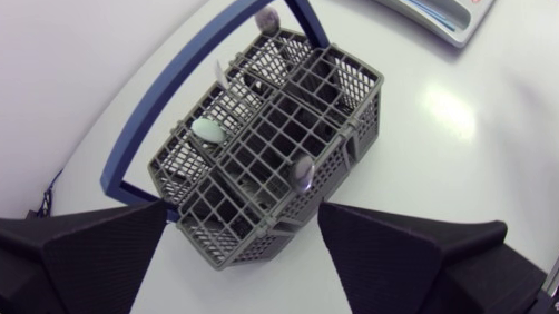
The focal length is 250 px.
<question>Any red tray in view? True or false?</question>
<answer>False.</answer>
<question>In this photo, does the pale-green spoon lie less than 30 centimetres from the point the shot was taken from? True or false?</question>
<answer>True.</answer>
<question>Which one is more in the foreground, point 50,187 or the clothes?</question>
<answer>Not in the image.</answer>
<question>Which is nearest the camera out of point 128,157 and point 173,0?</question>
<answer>Point 128,157.</answer>
